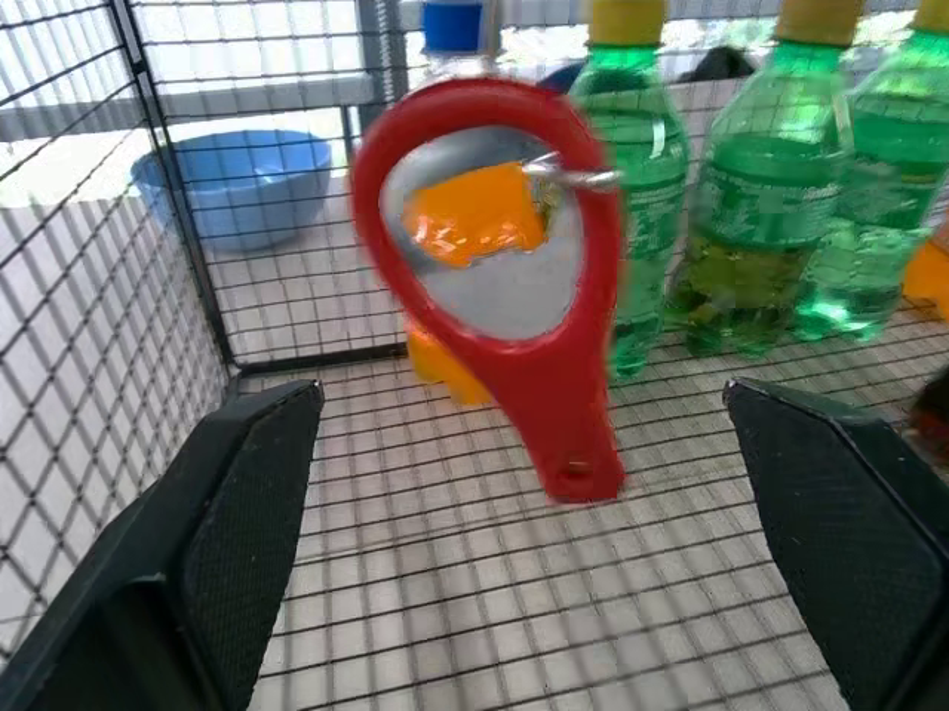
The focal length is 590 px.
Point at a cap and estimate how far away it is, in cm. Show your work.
Position in the image: (625, 22)
Edges: (589, 22), (663, 22)
Span in the image = 663 - 589 = 74 px
Real span ≈ 2.7 cm
Depth = focal length · real span / span in the image = 590 · 2.7 / 74 = 21.5 cm
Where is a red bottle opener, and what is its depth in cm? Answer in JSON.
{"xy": [544, 378], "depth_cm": 11.5}
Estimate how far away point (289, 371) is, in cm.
29.7
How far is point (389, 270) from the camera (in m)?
0.104
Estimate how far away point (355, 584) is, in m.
0.204
